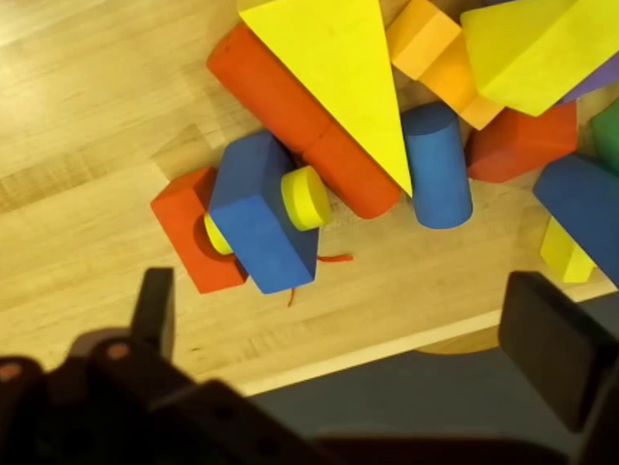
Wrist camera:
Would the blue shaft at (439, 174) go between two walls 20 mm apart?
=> nope
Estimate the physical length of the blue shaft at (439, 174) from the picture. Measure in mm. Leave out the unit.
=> 84
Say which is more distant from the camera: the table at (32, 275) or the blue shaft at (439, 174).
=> table
